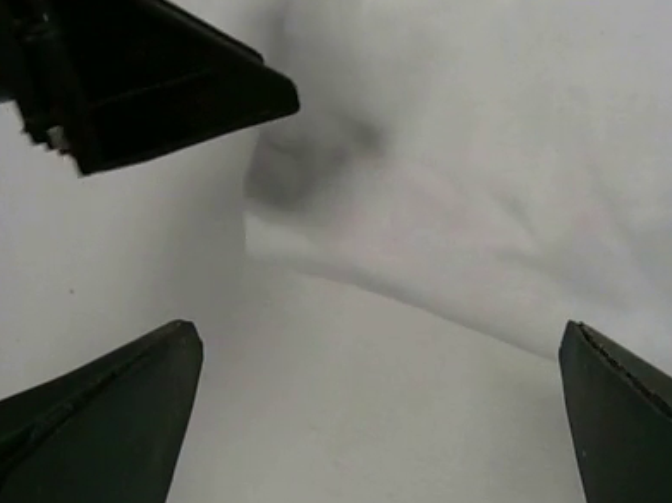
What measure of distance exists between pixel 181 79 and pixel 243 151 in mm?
175

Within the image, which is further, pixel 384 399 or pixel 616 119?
pixel 384 399

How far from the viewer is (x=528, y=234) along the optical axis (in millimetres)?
287

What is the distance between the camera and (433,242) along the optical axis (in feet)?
1.061

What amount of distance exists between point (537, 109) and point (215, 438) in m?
0.294

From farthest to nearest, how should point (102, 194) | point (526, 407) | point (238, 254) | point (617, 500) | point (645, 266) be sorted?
point (102, 194) → point (238, 254) → point (526, 407) → point (645, 266) → point (617, 500)

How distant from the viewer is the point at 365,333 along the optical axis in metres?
0.355

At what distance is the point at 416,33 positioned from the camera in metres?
0.333

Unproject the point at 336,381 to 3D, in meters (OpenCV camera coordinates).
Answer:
(0.001, 0.071, 0.370)

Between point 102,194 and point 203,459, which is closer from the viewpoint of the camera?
point 203,459

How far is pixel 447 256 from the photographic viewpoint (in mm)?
318

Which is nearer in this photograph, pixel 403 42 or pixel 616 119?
pixel 616 119

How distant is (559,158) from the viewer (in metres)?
0.277

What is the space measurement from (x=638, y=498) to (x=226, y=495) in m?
0.378

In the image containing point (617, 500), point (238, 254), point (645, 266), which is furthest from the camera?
point (238, 254)

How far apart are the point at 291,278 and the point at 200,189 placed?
10.8 centimetres

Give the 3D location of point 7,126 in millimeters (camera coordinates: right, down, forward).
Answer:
(-320, -123, 696)

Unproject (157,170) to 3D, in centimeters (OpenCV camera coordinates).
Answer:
(-12.7, -5.8, 50.0)

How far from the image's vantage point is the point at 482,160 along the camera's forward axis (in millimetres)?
305

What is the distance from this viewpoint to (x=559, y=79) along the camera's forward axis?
27.8cm

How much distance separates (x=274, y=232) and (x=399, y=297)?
0.103m

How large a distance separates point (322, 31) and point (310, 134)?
5.8 cm

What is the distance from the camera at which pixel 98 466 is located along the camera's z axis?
0.346 feet
